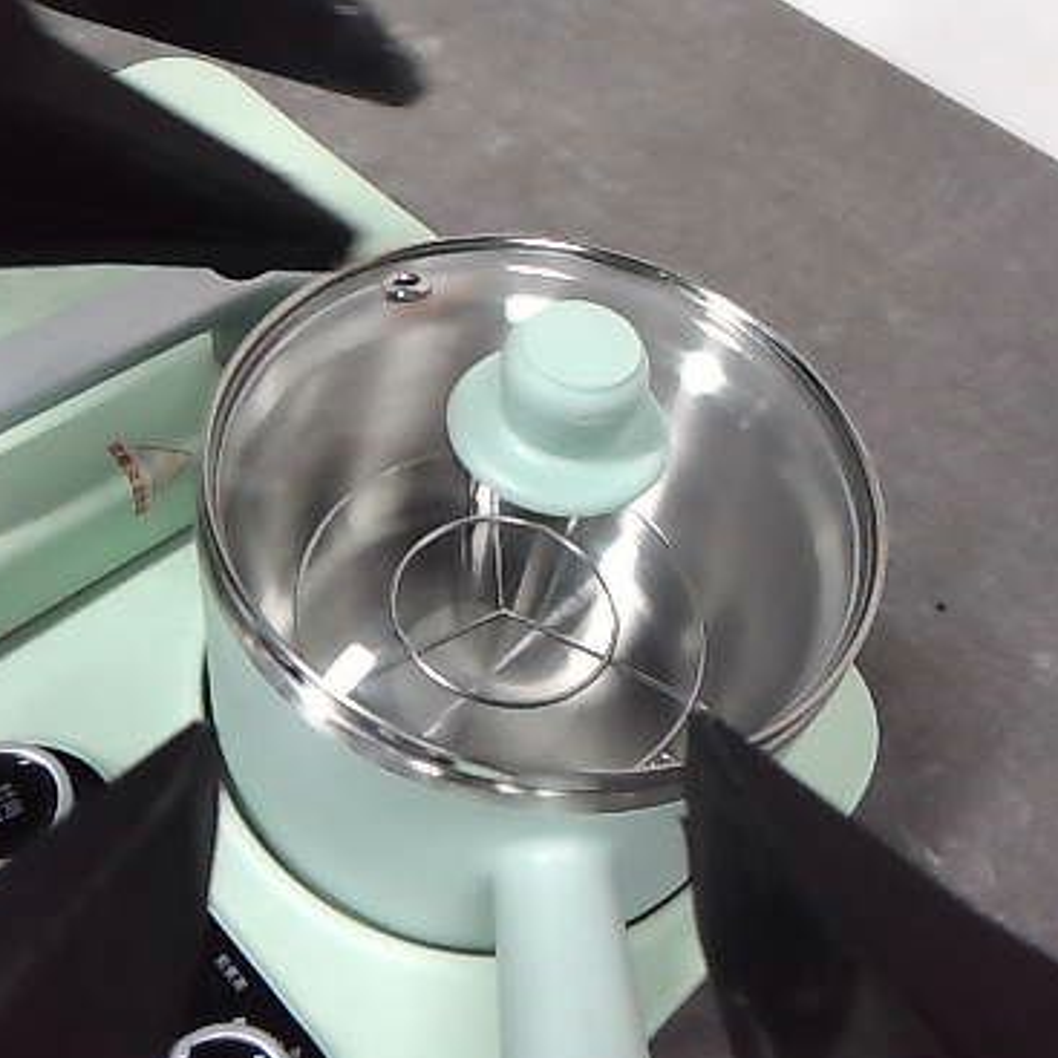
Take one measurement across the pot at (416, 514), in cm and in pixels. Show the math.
True span: about 17.8 cm
Opposite edges: (376, 923), (639, 264)
Span in the image = sqrt((639 - 376)^2 + (923 - 264)^2) = 710 px
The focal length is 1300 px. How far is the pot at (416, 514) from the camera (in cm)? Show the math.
Depth = focal length * true span / span in the image = 1300 * 17.8 / 710 = 32.6 cm
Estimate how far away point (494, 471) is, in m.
0.280
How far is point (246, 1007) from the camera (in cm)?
29.8
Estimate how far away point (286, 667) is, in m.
0.265
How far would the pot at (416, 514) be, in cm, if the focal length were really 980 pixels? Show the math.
Depth = focal length * true span / span in the image = 980 * 17.8 / 710 = 24.6 cm
